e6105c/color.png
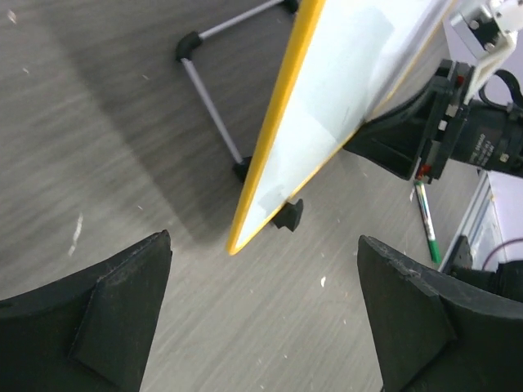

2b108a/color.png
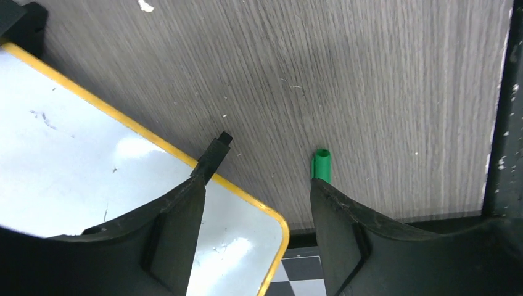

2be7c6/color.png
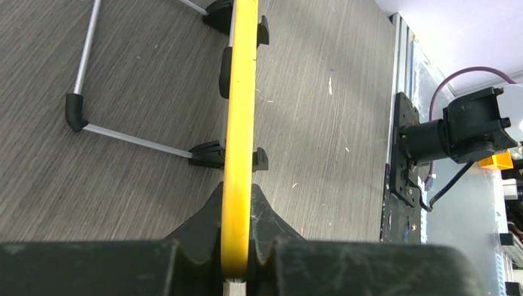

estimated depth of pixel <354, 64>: 51.5 centimetres.
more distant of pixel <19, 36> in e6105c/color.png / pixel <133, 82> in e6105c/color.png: Pixel <133, 82> in e6105c/color.png.
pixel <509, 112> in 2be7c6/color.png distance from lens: 43.0 centimetres.
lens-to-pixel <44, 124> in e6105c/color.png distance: 20.0 centimetres.
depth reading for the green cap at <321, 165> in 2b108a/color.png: 19.6 centimetres.
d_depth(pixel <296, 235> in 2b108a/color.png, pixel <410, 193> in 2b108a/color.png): 4.0 centimetres.
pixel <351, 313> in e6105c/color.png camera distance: 39.7 centimetres.
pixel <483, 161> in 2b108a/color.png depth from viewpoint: 18.9 centimetres.
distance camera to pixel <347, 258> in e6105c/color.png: 39.5 centimetres.
